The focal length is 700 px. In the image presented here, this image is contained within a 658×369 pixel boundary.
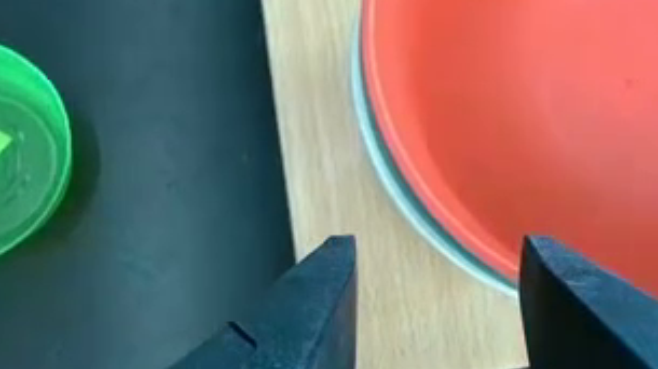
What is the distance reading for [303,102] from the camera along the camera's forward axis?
0.288m

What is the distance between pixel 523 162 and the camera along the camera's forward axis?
211 millimetres

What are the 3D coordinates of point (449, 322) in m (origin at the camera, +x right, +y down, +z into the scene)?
(0.047, 0.053, 0.272)

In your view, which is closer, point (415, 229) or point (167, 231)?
point (415, 229)

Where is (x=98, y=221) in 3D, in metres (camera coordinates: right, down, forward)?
(-0.130, 0.020, 0.413)

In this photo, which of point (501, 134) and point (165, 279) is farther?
point (165, 279)

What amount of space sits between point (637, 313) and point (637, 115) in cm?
15.4

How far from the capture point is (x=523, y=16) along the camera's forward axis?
0.217m

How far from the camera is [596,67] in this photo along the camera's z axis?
8.59 inches

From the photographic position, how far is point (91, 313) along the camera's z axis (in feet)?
1.329

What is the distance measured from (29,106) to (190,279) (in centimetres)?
13.5

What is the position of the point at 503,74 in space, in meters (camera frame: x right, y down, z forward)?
(0.055, -0.035, 0.217)

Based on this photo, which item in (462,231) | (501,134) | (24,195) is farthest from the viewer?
(24,195)

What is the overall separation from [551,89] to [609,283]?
0.146m

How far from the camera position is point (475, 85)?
0.212 m

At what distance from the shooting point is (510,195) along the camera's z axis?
20.2 centimetres

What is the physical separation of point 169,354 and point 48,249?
0.294 feet

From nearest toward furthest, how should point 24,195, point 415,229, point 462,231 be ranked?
point 462,231, point 415,229, point 24,195

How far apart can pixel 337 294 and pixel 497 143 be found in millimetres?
140

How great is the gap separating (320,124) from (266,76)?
0.514ft

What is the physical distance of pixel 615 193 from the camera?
0.669 feet

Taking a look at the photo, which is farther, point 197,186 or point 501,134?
point 197,186

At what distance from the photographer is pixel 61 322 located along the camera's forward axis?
0.403m
